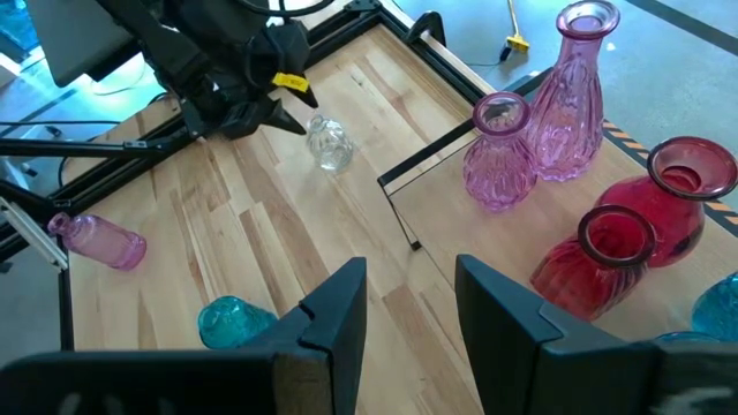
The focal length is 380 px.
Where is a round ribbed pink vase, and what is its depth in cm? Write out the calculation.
Position in the image: (501, 176)
Opposite edges: (465, 155), (527, 149)
Apparent size = sqrt((527 - 465)^2 + (155 - 149)^2) = 62 px
Actual size: about 5.0 cm
Depth = focal length * actual size / apparent size = 380 * 5.0 / 62 = 30.6 cm
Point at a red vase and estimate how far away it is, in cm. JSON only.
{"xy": [693, 168], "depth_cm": 21.8}
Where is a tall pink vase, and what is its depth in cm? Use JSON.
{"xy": [565, 130], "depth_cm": 29.3}
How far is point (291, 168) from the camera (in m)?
0.624
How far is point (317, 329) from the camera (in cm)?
6.4
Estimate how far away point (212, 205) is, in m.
0.633
